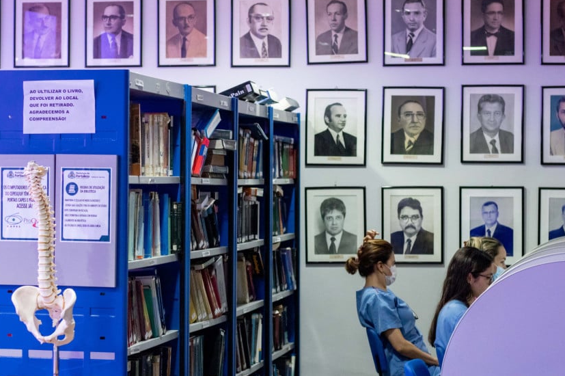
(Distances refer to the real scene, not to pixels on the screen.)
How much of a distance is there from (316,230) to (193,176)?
2.36 m

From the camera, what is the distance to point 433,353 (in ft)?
21.1

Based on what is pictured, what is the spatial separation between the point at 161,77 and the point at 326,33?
142cm

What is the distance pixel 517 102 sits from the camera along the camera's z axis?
6475mm

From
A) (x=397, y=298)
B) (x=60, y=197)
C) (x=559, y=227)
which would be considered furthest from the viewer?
(x=559, y=227)

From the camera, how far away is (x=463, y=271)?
15.6 feet

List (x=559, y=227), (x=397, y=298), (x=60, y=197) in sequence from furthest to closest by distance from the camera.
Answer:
(x=559, y=227)
(x=397, y=298)
(x=60, y=197)

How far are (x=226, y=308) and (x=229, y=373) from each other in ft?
1.32

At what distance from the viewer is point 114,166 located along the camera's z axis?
3.60 m

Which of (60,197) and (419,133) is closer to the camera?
(60,197)

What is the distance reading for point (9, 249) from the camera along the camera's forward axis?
369 centimetres

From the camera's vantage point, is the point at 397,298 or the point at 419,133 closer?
the point at 397,298

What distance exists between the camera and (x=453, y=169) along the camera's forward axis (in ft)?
21.5

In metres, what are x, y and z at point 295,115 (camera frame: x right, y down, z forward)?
(0.10, -0.59, 6.54)

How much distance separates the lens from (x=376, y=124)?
6617mm

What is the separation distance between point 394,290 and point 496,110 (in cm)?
167

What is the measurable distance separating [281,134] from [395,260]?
4.53ft

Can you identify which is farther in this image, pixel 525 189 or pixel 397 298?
pixel 525 189

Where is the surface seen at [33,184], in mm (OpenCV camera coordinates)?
(-1047, -13, 3392)

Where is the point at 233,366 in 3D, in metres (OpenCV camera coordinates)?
(-0.30, 1.11, 5.01)

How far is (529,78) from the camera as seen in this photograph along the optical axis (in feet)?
21.3

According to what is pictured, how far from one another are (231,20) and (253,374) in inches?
113

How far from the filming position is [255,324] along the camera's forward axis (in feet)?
18.6
